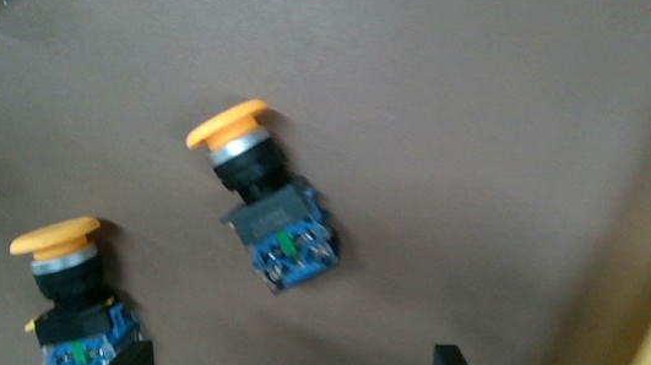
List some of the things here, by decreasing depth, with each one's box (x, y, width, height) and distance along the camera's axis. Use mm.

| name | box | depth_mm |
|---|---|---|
| black plastic part | [34, 254, 78, 58] | 221 |
| black plastic part | [34, 304, 79, 41] | 220 |
| yellow push button switch | [10, 217, 91, 44] | 212 |
| black plastic part | [221, 178, 90, 68] | 206 |
| black plastic part | [213, 138, 79, 67] | 203 |
| yellow push button switch | [186, 99, 82, 53] | 201 |

